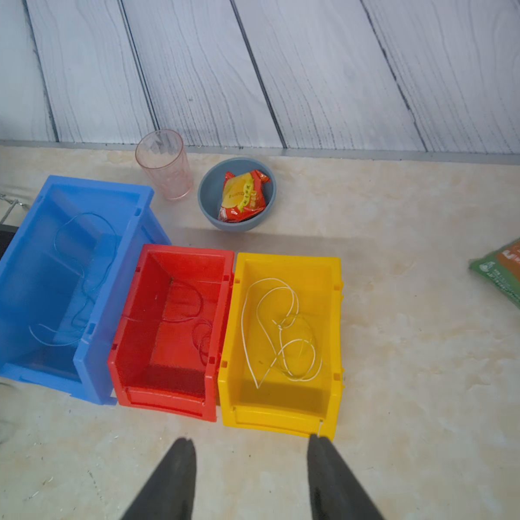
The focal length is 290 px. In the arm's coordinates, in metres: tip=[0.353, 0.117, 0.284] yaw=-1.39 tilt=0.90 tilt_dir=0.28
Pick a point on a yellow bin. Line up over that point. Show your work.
Yellow bin: pixel (274, 419)
Spot straight below the gripper: (282, 429)
Error right in the image ~ -0.008 m
Error up in the image ~ 0.009 m
Image right, in the arm's axes = (cos(yaw), sin(yaw)) = (cos(-1.39), sin(-1.39)) = (0.180, -0.984)
Image up, in the arm's axes = (-sin(yaw), cos(yaw)) = (0.984, 0.180)
Move = error right * image right + error up * image up = -0.008 * (0.180, -0.984) + 0.009 * (0.984, 0.180) = (0.007, 0.009) m
Target = tip + move = (0.353, 0.117) + (0.007, 0.009) = (0.360, 0.126) m
Length of the move = sqrt(0.007**2 + 0.009**2) = 0.011 m
Lined up before moving (within 0.02 m)? 0.011 < 0.02, so yes
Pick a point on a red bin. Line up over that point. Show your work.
Red bin: pixel (166, 400)
Spot straight below the gripper: (282, 429)
Error right in the image ~ -0.129 m
Error up in the image ~ 0.026 m
Image right, in the arm's axes = (cos(yaw), sin(yaw)) = (cos(-1.39), sin(-1.39)) = (0.180, -0.984)
Image up, in the arm's axes = (-sin(yaw), cos(yaw)) = (0.984, 0.180)
Move = error right * image right + error up * image up = -0.129 * (0.180, -0.984) + 0.026 * (0.984, 0.180) = (0.002, 0.132) m
Target = tip + move = (0.353, 0.117) + (0.002, 0.132) = (0.355, 0.249) m
Length of the move = sqrt(0.002**2 + 0.132**2) = 0.132 m
Lined up before moving (within 0.02 m)? 0.132 >= 0.02, so no
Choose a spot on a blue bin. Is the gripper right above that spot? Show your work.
Blue bin: pixel (40, 373)
Spot straight below the gripper: (282, 429)
Error right in the image ~ -0.281 m
Error up in the image ~ 0.052 m
Image right, in the arm's axes = (cos(yaw), sin(yaw)) = (cos(-1.39), sin(-1.39)) = (0.180, -0.984)
Image up, in the arm's axes = (-sin(yaw), cos(yaw)) = (0.984, 0.180)
Move = error right * image right + error up * image up = -0.281 * (0.180, -0.984) + 0.052 * (0.984, 0.180) = (0.001, 0.286) m
Target = tip + move = (0.353, 0.117) + (0.001, 0.286) = (0.354, 0.403) m
Length of the move = sqrt(0.001**2 + 0.286**2) = 0.286 m
Lined up (within 0.02 m)? 0.286 >= 0.02, so no
